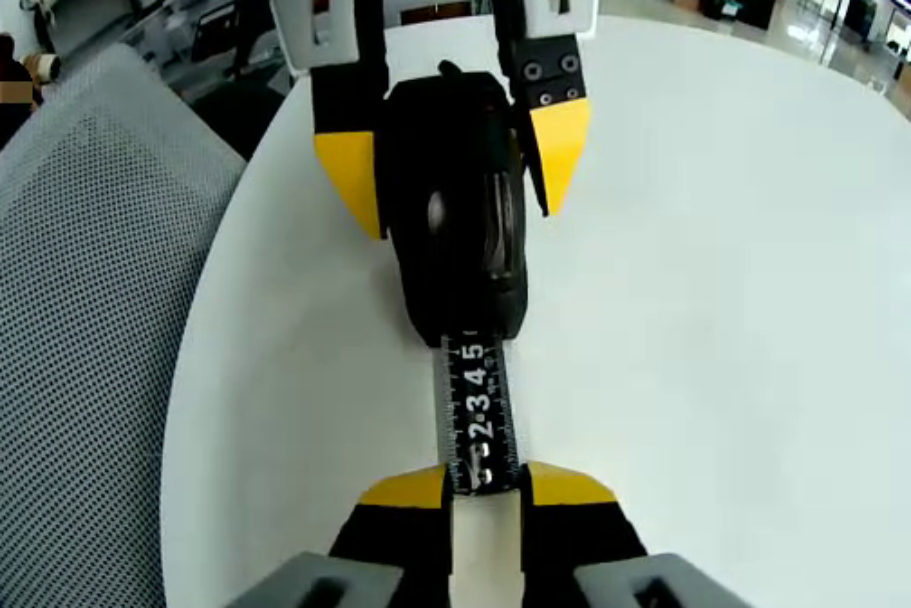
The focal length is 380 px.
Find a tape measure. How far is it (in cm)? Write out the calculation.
Pixel: (478, 437)
Edges: (440, 419), (509, 409)
Apparent size = √((509 − 440)² + (419 − 409)²) = 70 px
Actual size ≈ 2.4 cm
Depth = focal length × actual size / apparent size = 380 × 2.4 / 70 = 13.0 cm
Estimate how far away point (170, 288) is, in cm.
17.8
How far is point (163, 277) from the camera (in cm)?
17.4
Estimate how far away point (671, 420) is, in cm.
13.3
